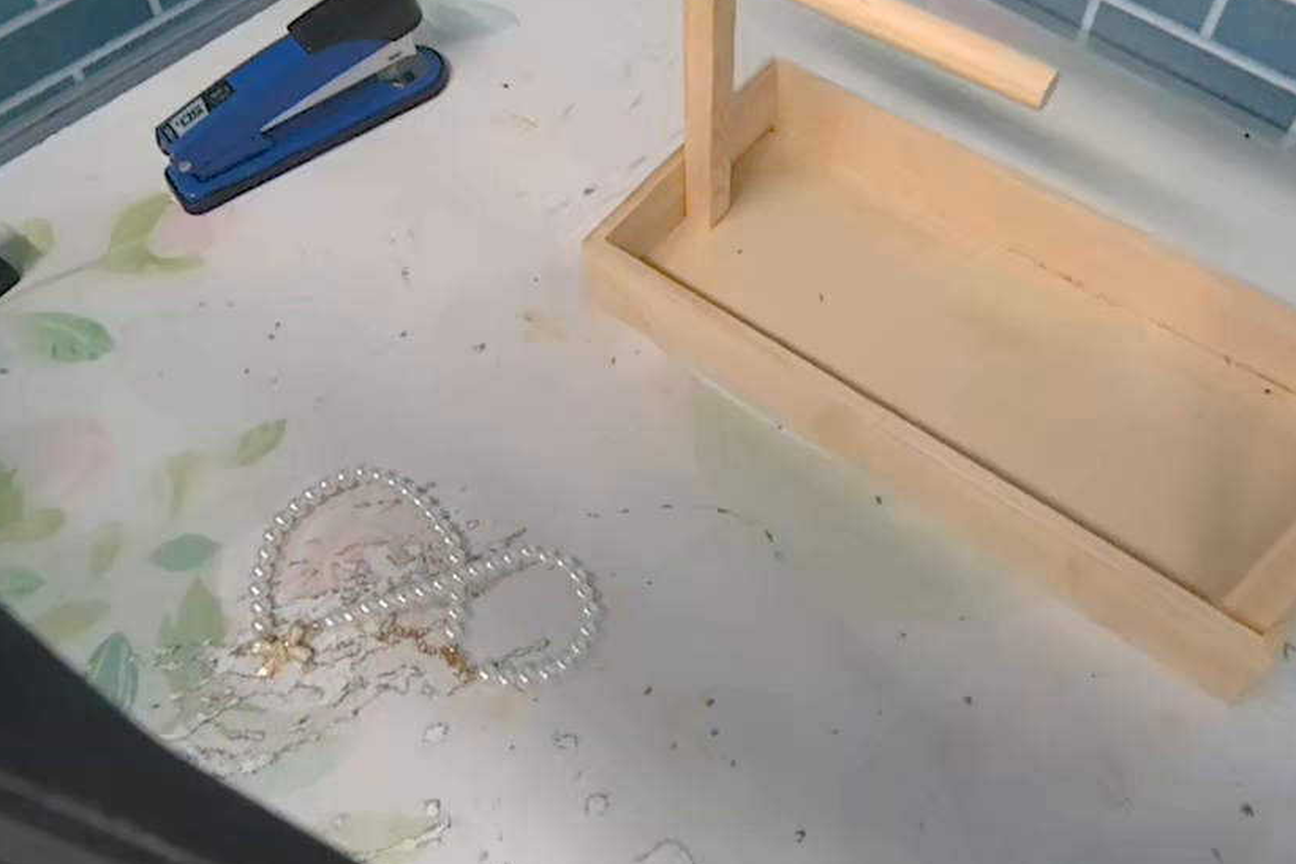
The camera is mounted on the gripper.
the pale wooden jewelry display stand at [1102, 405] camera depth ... 18.3 in
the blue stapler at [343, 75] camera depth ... 21.9 in
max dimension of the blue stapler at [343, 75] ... 5.7 in
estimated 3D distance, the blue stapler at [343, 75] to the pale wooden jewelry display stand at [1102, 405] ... 15.7 in
